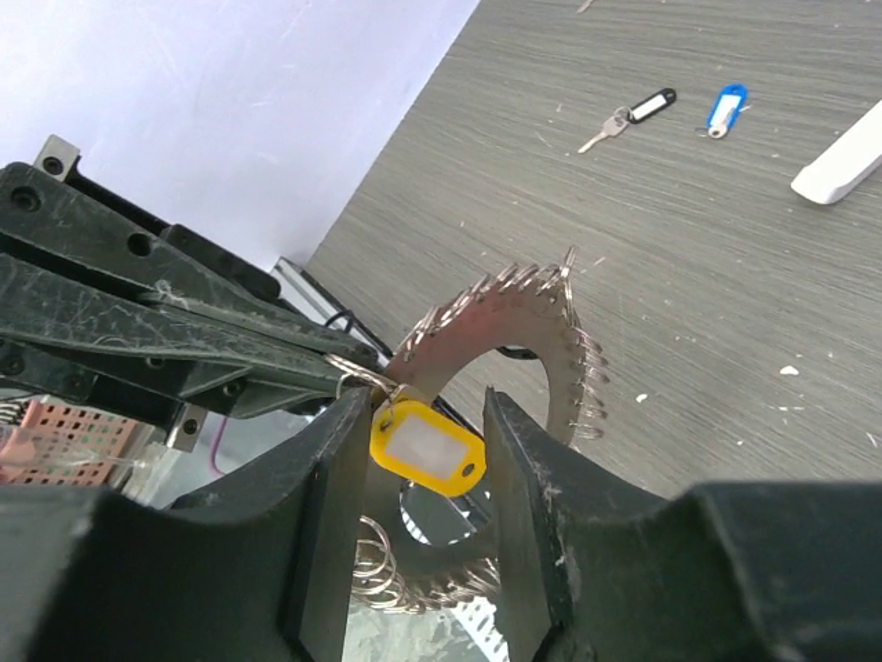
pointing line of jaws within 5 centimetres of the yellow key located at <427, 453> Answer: Yep.
